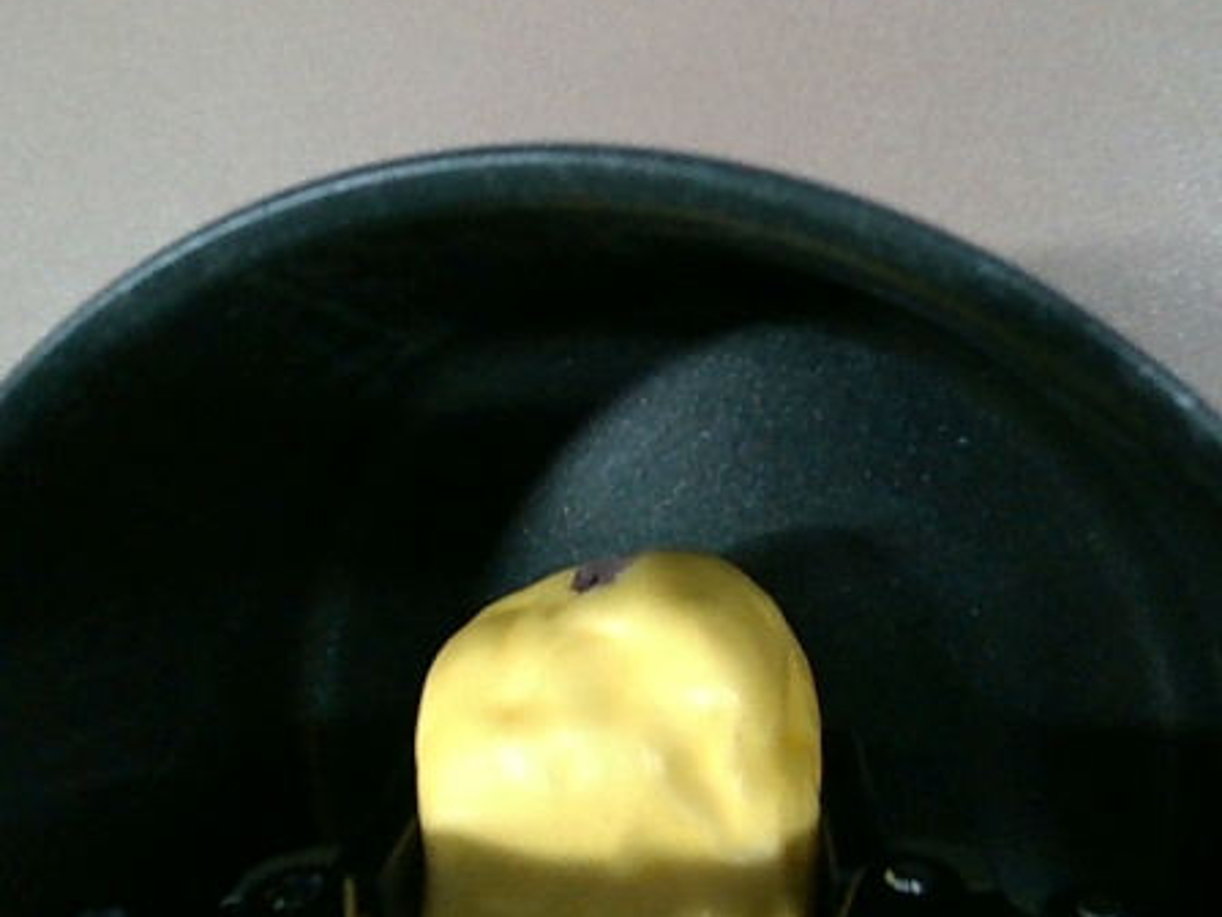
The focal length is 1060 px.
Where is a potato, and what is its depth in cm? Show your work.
Location: (617, 795)
Edges: (418, 802), (819, 802)
Span in the image = 819 - 418 = 401 px
True span ≈ 4.8 cm
Distance = focal length × true span / span in the image = 1060 × 4.8 / 401 = 12.7 cm
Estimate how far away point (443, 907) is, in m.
0.12
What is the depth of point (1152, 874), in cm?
15.4
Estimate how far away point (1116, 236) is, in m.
0.17
